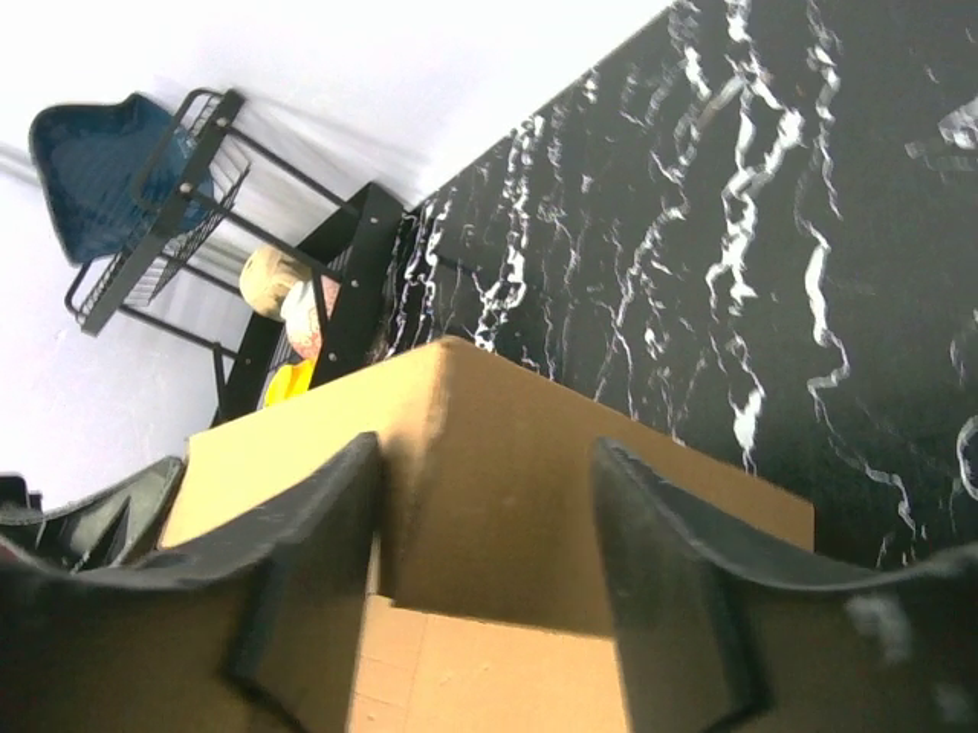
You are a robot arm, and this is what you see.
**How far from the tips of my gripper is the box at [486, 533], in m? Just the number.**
0.023

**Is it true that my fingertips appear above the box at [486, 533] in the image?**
yes

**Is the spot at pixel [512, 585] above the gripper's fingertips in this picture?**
no

